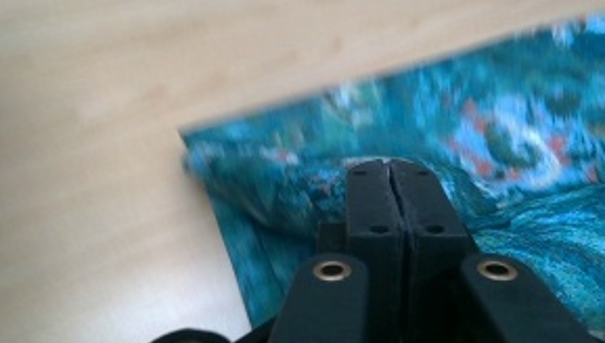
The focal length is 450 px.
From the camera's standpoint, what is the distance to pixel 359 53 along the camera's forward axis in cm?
30.0

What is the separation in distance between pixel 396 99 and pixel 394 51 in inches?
3.11

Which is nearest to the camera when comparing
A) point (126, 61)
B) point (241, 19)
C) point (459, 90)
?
point (459, 90)

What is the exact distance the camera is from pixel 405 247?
0.263 ft

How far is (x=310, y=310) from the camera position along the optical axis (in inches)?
2.49

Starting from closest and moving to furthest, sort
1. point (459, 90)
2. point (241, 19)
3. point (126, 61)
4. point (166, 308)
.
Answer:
point (166, 308)
point (459, 90)
point (126, 61)
point (241, 19)

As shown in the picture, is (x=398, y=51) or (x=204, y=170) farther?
(x=398, y=51)

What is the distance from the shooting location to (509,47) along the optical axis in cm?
25.8

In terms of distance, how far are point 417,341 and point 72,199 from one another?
194 mm

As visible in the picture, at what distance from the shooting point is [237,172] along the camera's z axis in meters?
0.190

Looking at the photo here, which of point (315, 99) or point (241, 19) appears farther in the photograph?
point (241, 19)

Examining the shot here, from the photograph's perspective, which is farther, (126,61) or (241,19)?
(241,19)

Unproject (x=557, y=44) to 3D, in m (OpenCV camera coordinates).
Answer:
(0.150, -0.075, 0.254)

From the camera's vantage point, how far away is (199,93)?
27.4 centimetres

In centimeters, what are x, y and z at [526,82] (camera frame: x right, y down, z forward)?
(12.2, -4.9, 23.8)

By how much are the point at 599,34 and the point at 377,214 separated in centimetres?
25.5

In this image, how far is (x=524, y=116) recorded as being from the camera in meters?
0.224

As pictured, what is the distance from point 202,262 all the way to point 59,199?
79 mm

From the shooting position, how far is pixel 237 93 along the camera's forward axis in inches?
10.76

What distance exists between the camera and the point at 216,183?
206mm

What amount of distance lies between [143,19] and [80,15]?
44mm

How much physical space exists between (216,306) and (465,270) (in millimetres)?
137

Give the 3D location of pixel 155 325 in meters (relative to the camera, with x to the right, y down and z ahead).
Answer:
(-0.057, 0.060, 0.182)
